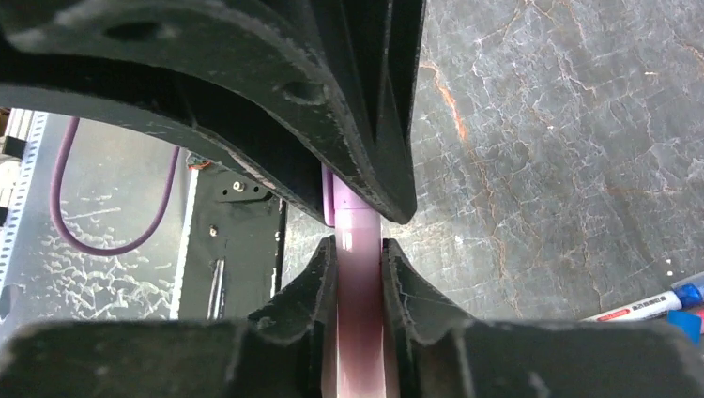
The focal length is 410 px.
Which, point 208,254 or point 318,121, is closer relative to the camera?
point 318,121

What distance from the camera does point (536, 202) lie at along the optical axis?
28.4 cm

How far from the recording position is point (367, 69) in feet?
0.352

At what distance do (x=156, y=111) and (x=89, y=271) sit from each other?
0.506m

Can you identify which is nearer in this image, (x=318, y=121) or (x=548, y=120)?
(x=318, y=121)

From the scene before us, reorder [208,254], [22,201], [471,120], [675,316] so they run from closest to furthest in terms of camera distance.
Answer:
1. [675,316]
2. [471,120]
3. [208,254]
4. [22,201]

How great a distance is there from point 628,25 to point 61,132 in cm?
70.5

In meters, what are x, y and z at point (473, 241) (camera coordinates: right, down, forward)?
(0.090, 0.032, 0.298)

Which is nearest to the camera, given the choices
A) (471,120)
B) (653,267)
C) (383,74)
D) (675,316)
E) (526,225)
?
(383,74)

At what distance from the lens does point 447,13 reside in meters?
0.357

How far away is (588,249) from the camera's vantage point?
0.858ft

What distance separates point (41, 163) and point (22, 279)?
0.554 feet

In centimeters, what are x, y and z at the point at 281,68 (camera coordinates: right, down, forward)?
(-1.1, -2.1, 6.5)

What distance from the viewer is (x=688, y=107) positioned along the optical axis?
25.5 cm

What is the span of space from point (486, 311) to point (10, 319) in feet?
2.002

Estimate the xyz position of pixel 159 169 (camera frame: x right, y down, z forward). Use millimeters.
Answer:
(-226, -35, 484)

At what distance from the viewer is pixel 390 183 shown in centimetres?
12.3

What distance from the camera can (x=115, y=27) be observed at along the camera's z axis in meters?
0.045

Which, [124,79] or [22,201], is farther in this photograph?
[22,201]

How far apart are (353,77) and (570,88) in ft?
0.829

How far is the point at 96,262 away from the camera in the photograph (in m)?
0.493

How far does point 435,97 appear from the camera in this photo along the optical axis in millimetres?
342
